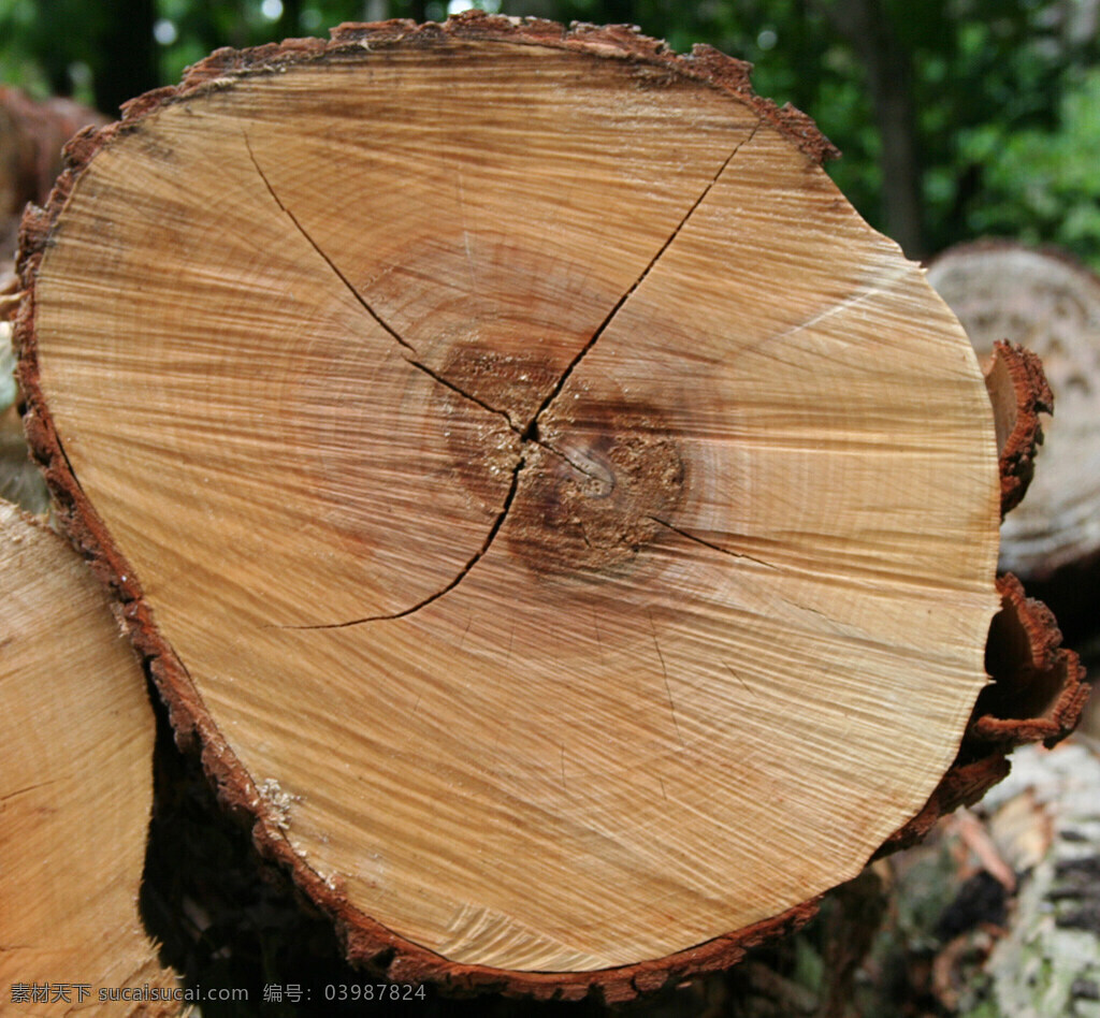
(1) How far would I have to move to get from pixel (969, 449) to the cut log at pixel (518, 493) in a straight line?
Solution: Close to 17.8 cm.
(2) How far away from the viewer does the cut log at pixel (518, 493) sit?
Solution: Around 58.4 cm.
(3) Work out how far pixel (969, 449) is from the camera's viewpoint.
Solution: 58.9 cm, roughly.
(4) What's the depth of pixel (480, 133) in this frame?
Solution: Its depth is about 59.3 cm.
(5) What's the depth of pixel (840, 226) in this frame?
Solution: Estimated at 59.3 cm.
